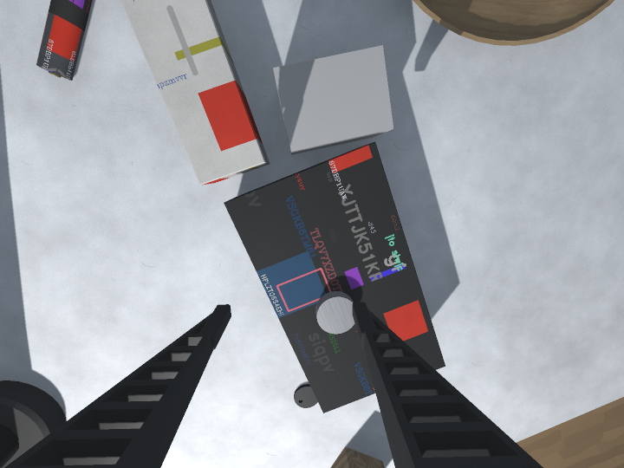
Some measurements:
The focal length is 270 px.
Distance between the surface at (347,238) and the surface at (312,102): 9 cm
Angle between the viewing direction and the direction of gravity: 14 degrees
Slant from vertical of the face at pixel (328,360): 90 degrees
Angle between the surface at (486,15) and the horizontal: 20 degrees
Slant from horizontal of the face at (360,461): 90 degrees
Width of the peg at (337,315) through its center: 3 cm
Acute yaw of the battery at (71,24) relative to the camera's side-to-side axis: 66 degrees
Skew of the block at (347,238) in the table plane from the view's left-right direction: 69 degrees
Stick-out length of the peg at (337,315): 1 cm
